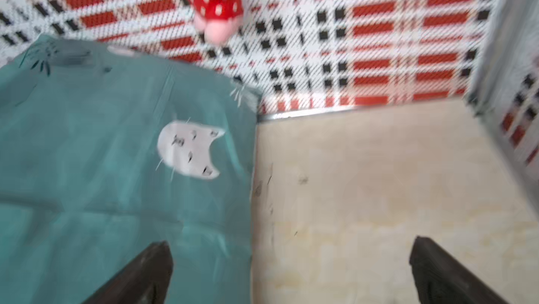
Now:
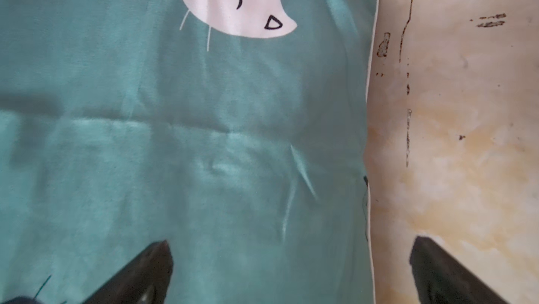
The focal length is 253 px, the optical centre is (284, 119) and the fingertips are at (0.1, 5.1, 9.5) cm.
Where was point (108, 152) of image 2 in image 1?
[108, 234]
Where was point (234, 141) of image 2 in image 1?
[186, 230]
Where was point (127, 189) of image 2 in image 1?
[123, 256]
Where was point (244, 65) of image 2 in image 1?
[192, 190]
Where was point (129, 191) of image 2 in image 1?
[124, 257]
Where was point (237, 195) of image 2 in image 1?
[188, 259]
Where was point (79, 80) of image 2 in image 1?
[83, 190]
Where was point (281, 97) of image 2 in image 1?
[212, 208]
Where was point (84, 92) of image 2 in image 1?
[87, 197]
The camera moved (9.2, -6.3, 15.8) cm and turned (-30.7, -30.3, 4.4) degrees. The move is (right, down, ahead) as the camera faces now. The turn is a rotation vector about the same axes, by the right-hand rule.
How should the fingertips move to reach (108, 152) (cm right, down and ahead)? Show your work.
Match in image 1: (108, 234)
Lens distortion: small
Corrected for the turn = (108, 234) rotated by (30.7, 30.3, -4.4) degrees = (275, 88)
Parallax in x = 275 - 108 = 167 px
Pixels from centre = 275 - 284 = -9 px
Depth = (focal length * move right - pixels from centre * move ahead) / parallax = (253 * 9.2 - (-9) * 15.8) / 167 = (2327.6 - (-142.2)) / 167 = 2469.8 / 167 = 14.8 cm
Right of the camera = (x - centre x) * depth / focal length = (108 - 284) * 14.8 / 253 = -10.3 cm
Down from the camera = (y - centre y) * depth / focal length = (152 - 119) * 14.8 / 253 = 1.9 cm
Offset = (right, down, depth) - fingertips = (-10.3, 1.9, 14.8) - (0.1, 5.1, 9.5) = (-10.4, -3.2, 5.3) cm
Would closing now pinch that exact spot? no
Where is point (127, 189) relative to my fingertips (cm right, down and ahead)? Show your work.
Match in image 1: (123, 256)
Lens distortion: small
Corrected for the turn = (123, 256) rotated by (30.7, 30.3, -4.4) degrees = (288, 103)
Parallax in x = 288 - 127 = 161 px
Pixels from centre = 288 - 284 = 4 px
Depth = (focal length * move right - pixels from centre * move ahead) / parallax = (253 * 9.2 - 4 * 15.8) / 161 = (2327.6 - 63.2) / 161 = 2264.4 / 161 = 14.1 cm
Right of the camera ~ -8.8 cm
Down from the camera ~ 3.6 cm
Offset = (right, down, depth) - fingertips = (-8.8, 3.6, 14.1) - (0.1, 5.1, 9.5) = (-8.9, -1.5, 4.6) cm
Would closing now pinch that exact spot? no
